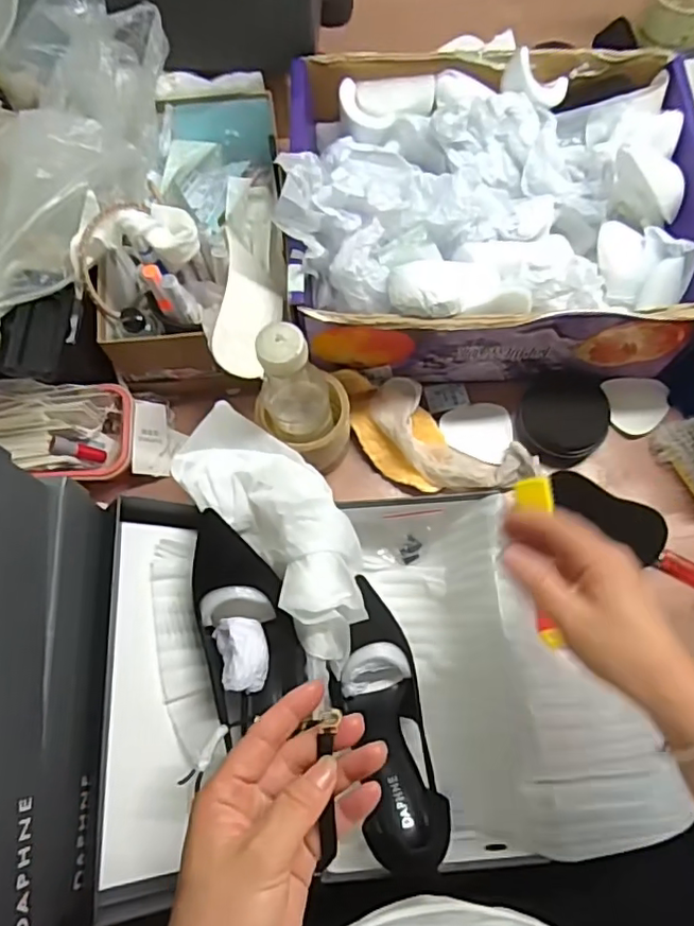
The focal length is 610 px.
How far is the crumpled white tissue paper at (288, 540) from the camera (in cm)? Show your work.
Edge pixels: (196, 428), (349, 654)
Physical size ≈ 24.3 cm
Size in pixels = √((349 - 196)² + (654 - 428)²) = 273 px
Distance = focal length · physical size / size in pixels = 610 · 24.3 / 273 = 54.3 cm
